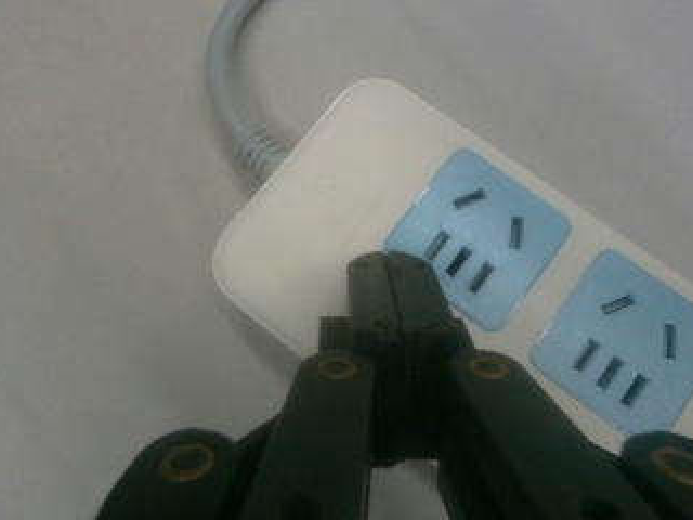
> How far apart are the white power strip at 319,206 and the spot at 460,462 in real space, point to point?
approximately 6.6 cm
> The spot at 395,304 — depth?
approximately 8.2 cm
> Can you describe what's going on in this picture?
A dark robotic gripper with its fingers closed reaches in from the bottom of the view, over a white power strip with light blue socket panels. The power strip lies at an angle on a plain, pale surface, with a grey cord coming out of one end. Nothing is plugged into the sockets that can be seen.
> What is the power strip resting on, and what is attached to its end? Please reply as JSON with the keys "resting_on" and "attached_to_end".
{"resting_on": "a plain pale surface", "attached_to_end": "a grey cord"}
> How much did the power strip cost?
I can't tell its price from the photo.
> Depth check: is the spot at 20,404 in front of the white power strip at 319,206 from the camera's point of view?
no
